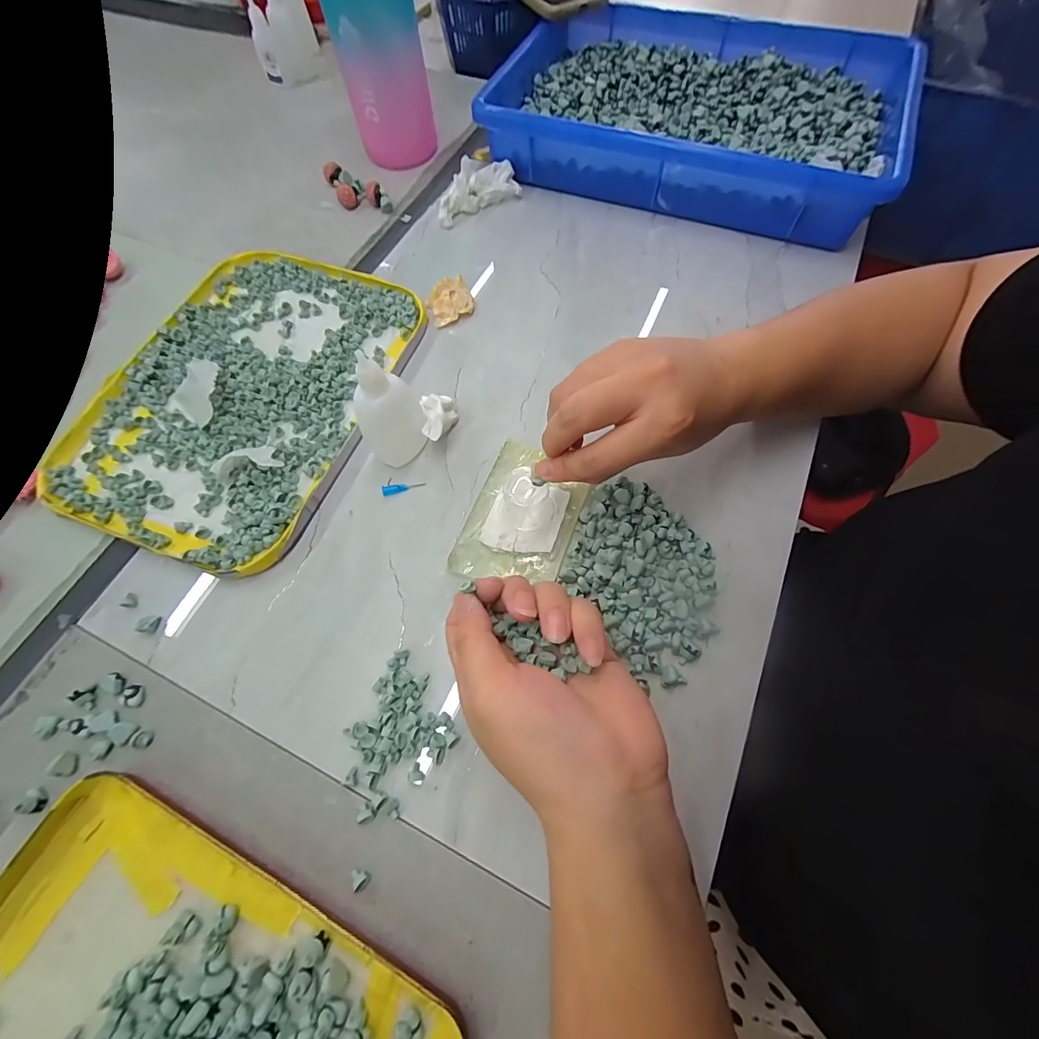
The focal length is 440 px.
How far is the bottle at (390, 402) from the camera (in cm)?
29.0
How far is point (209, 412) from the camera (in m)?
0.329
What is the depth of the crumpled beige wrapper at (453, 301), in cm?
38.0
